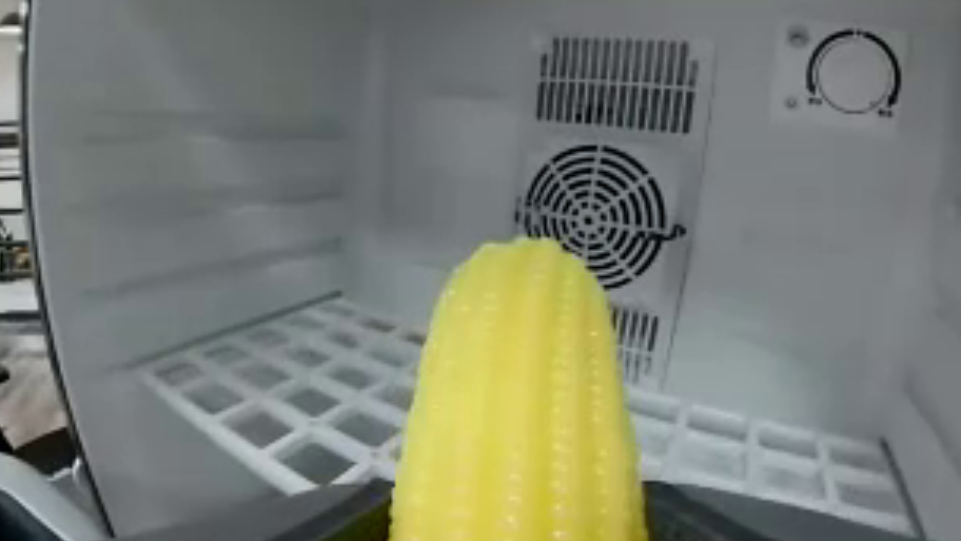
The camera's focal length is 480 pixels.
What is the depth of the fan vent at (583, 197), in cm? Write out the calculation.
Physical span: about 7.9 cm
Endpoints: (542, 169), (660, 249)
Span in the image = sqrt((660 - 542)^2 + (249 - 169)^2) = 143 px
Distance from the camera = focal length * physical span / span in the image = 480 * 7.9 / 143 = 26.5 cm
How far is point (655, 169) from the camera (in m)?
0.25
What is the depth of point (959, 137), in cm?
17.1
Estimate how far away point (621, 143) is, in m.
0.26
